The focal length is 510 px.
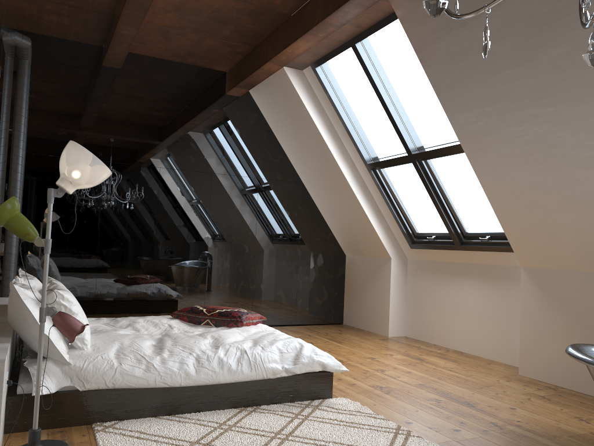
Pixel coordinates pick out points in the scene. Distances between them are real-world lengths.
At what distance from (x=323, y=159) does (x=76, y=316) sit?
3.99 metres

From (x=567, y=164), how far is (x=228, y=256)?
424 cm

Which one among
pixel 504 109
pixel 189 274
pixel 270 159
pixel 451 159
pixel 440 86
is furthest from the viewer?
pixel 270 159

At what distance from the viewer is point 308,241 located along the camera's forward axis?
24.0 ft

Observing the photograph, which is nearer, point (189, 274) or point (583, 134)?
point (583, 134)

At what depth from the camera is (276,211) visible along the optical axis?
7.10 meters

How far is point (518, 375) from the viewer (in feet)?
15.6

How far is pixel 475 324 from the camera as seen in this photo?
5.63 metres

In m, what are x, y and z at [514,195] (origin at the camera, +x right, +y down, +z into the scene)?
(1.86, -0.23, 4.39)

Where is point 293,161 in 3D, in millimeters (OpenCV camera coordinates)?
(-52, -858, 7147)

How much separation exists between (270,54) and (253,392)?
3581 millimetres

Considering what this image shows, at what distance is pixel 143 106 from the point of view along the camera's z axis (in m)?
6.32

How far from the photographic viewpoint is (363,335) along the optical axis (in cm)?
660

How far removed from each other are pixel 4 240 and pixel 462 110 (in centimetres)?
476

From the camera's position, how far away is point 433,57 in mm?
4201

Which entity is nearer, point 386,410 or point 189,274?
point 386,410

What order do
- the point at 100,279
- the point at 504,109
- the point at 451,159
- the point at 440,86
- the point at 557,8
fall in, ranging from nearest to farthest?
the point at 557,8 < the point at 504,109 < the point at 440,86 < the point at 451,159 < the point at 100,279

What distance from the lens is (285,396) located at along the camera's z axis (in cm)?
357

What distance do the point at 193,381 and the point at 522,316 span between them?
10.4ft

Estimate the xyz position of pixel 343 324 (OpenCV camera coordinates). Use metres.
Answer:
(0.67, 1.47, 7.44)

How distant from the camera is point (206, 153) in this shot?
21.9 ft

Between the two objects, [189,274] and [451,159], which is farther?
[189,274]

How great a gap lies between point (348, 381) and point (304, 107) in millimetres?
3290
